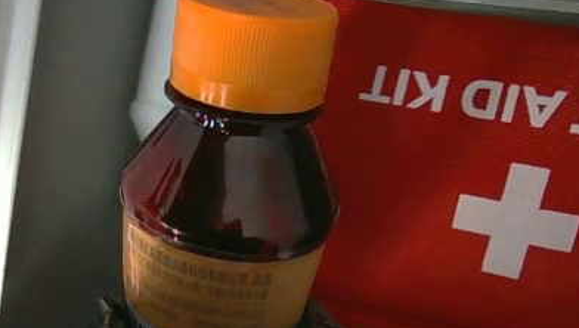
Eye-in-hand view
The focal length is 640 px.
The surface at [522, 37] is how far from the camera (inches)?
About 8.5 in.
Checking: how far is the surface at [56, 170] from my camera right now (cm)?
About 19.6 cm.
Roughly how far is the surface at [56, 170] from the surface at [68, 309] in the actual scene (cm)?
About 5.5 cm.
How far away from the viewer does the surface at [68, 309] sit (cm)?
About 21.9 cm.
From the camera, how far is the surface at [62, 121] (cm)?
About 19.4 cm.
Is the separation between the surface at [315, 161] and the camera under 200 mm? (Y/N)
Y.
